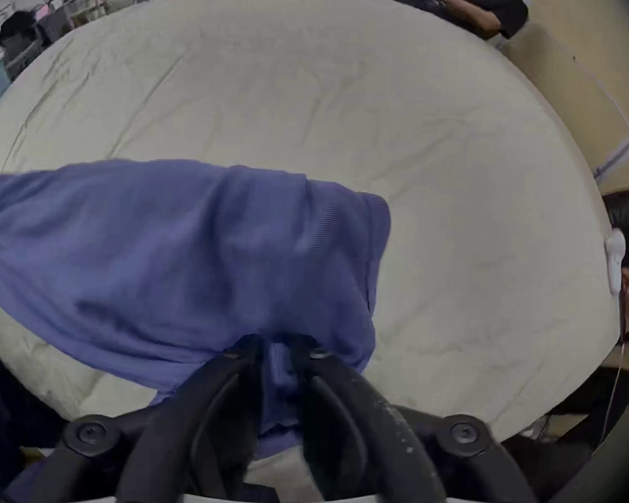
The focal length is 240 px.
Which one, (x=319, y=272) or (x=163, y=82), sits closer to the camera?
(x=319, y=272)

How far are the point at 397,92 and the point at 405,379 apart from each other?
0.28m

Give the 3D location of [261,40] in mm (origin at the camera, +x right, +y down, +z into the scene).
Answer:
(-64, -293, 238)

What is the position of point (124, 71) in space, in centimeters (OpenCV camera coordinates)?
(-26.3, -25.6, 19.5)

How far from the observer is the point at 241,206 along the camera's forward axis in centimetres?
12.8

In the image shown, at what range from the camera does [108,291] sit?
0.10 meters

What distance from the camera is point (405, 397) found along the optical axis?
0.423 feet

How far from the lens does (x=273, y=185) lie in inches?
5.28

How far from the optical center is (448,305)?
0.496ft

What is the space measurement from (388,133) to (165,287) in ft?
0.70

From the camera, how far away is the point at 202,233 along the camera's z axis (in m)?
0.12

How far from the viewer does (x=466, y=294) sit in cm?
15.6

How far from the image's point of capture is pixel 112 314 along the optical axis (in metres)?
0.10

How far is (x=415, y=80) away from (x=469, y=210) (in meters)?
0.20

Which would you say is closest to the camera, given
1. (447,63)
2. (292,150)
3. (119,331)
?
(119,331)

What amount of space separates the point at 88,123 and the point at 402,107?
36.2 cm

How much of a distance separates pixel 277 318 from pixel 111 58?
49.7 cm

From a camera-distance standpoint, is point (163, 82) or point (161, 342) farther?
point (163, 82)

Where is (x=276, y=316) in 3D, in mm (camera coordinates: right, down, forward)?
(-18, 33, 115)

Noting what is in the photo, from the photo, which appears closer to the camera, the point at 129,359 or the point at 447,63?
the point at 129,359

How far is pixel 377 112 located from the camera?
205mm

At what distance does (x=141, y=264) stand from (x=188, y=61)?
0.28 metres

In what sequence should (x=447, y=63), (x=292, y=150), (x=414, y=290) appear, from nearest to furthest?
(x=414, y=290) → (x=292, y=150) → (x=447, y=63)
